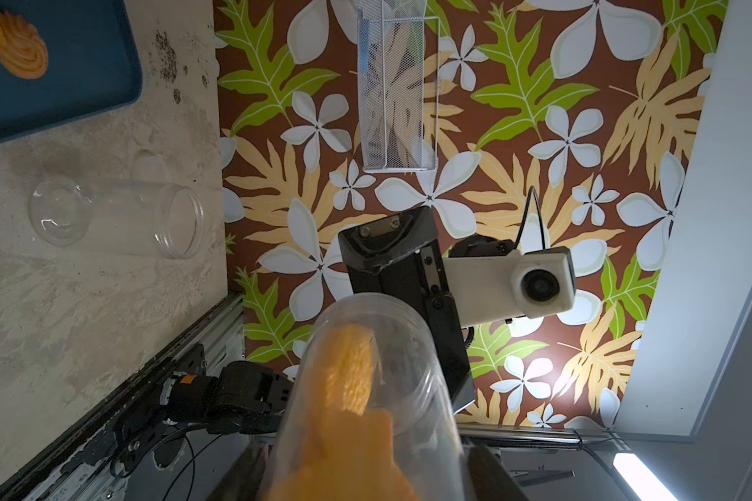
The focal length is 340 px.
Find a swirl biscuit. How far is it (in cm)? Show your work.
Position in the image: (21, 50)
Edges: (13, 74), (29, 22)
Apparent size = √((29 - 13)² + (74 - 22)²) = 54 px
Actual size ≈ 4.0 cm
Depth = focal length × actual size / apparent size = 340 × 4.0 / 54 = 25.2 cm
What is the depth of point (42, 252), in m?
0.295
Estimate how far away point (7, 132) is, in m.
0.254
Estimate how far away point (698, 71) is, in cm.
63.6
